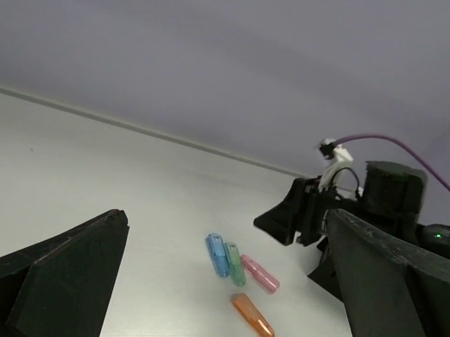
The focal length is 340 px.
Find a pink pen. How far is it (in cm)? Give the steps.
Location: (268, 282)
Edge pixels: (241, 258), (277, 289)
Size in pixels = sqrt((277 - 241)^2 + (289 - 258)^2) = 48 px
Actual size: about 8.2 cm
Depth = focal length * actual size / size in pixels = 340 * 8.2 / 48 = 58.1 cm
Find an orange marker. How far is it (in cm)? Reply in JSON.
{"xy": [241, 301], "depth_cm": 53.4}
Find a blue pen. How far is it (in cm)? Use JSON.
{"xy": [216, 247], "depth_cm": 59.2}
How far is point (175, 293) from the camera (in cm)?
50.1
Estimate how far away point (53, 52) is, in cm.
63.9
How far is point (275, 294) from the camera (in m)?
0.592
